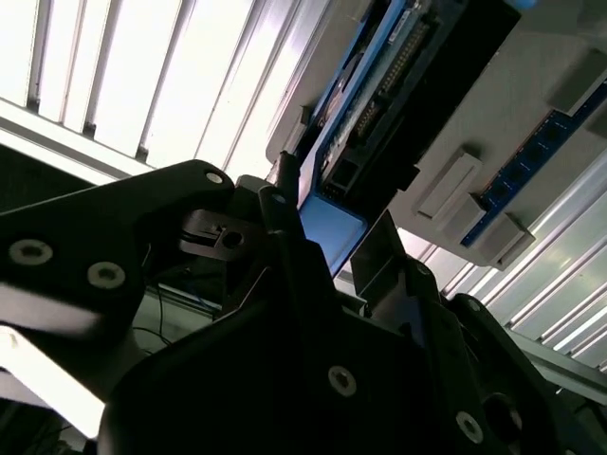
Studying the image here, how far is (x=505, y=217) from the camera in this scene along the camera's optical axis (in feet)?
0.92

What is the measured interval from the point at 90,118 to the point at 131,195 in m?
0.22

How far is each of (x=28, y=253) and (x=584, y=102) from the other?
0.28 m

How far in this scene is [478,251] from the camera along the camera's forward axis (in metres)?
0.30

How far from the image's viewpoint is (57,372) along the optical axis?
0.06 m

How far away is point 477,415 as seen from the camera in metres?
0.07

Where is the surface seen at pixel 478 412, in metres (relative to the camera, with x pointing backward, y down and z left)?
(-0.074, 0.038, -0.035)

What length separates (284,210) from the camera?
4.38 inches

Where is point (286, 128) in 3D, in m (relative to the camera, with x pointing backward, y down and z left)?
(-0.255, -0.065, 0.011)

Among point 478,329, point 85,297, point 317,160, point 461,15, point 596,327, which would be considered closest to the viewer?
point 85,297

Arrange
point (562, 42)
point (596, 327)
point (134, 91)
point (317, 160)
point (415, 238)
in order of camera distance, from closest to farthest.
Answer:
point (317, 160) < point (562, 42) < point (134, 91) < point (415, 238) < point (596, 327)

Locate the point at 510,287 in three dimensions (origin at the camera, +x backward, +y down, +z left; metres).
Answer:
(-0.328, 0.056, -0.183)

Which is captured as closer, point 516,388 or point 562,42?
point 516,388

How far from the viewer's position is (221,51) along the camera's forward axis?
0.24m

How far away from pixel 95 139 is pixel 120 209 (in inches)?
9.09

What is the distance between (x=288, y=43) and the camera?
23.6cm

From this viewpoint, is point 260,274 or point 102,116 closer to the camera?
point 260,274

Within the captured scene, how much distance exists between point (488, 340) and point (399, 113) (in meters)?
0.07

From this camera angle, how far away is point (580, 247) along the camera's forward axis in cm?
30.4

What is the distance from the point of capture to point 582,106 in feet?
0.73

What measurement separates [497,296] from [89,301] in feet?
1.14

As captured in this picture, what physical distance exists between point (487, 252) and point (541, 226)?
0.172 feet
